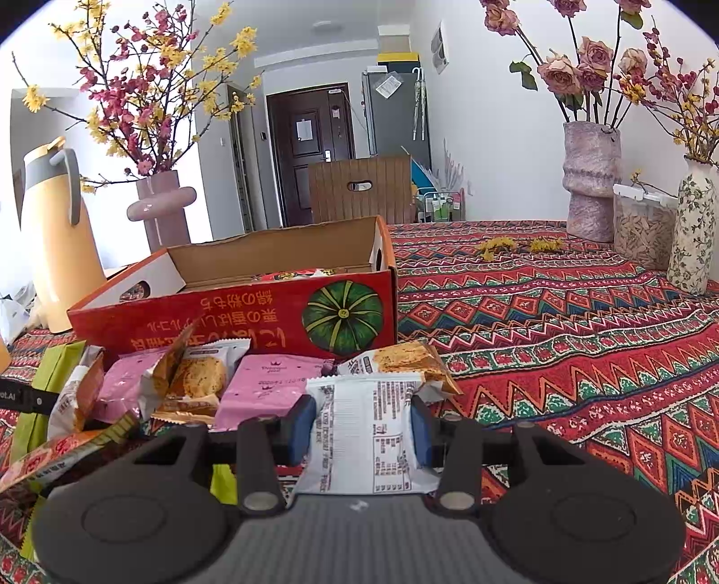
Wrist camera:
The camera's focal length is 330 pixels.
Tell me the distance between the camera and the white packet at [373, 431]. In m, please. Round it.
0.12
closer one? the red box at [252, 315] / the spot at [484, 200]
red box at [252, 315]
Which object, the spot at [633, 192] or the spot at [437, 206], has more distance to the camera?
spot at [437, 206]
